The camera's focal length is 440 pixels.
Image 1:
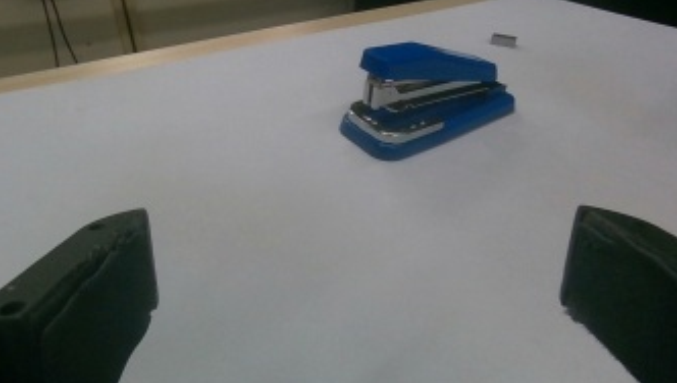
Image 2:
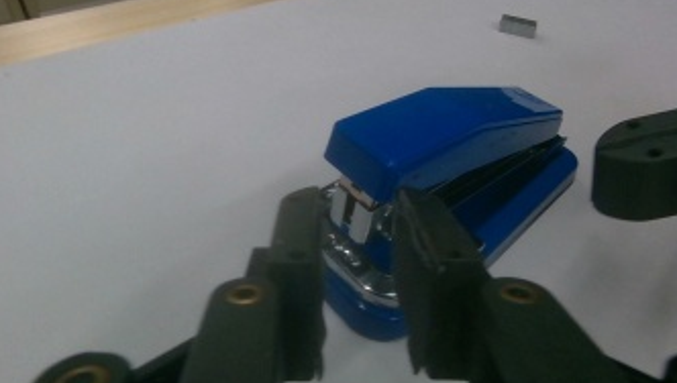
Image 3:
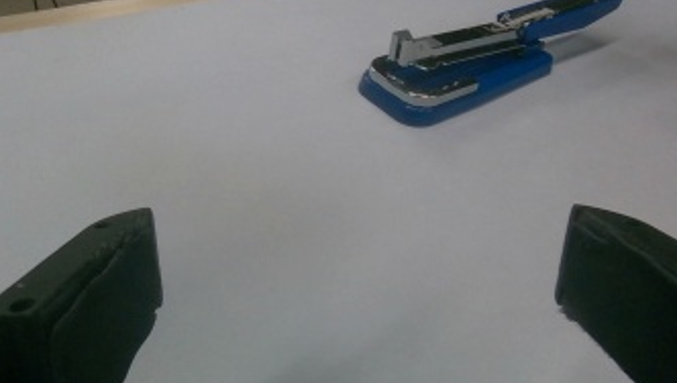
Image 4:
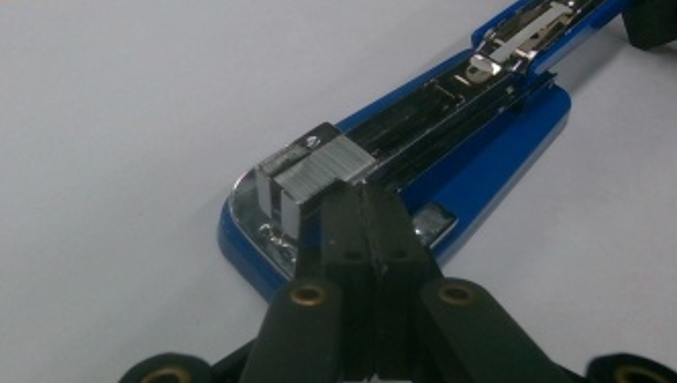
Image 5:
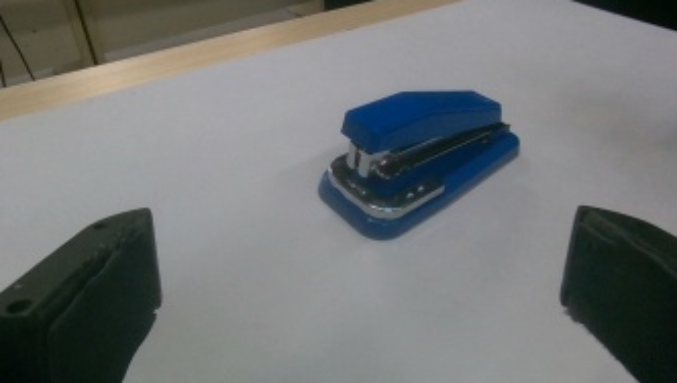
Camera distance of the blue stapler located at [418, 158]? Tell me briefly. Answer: It's 24.3 cm away.
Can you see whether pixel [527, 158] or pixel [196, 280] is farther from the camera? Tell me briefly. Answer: My answer is pixel [527, 158].
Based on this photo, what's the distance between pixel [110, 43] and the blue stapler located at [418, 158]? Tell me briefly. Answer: Roughly 138.3 cm in a straight line.
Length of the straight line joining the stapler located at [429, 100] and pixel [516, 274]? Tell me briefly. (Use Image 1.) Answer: Somewhere around 13.3 cm.
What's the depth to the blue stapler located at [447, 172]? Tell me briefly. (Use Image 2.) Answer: Roughly 11.5 cm from the viewpoint.
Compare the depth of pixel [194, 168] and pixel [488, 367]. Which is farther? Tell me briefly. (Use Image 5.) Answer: Pixel [194, 168] is more distant.
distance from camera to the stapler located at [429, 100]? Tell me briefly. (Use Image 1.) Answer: It's about 29.7 cm away.
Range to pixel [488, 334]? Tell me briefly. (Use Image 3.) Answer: Close to 15.7 cm.
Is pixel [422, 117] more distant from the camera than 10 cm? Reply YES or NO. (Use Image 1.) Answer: YES
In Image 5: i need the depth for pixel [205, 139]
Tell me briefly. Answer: That's 28.6 cm.
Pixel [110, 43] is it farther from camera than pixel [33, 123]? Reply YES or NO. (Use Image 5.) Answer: YES
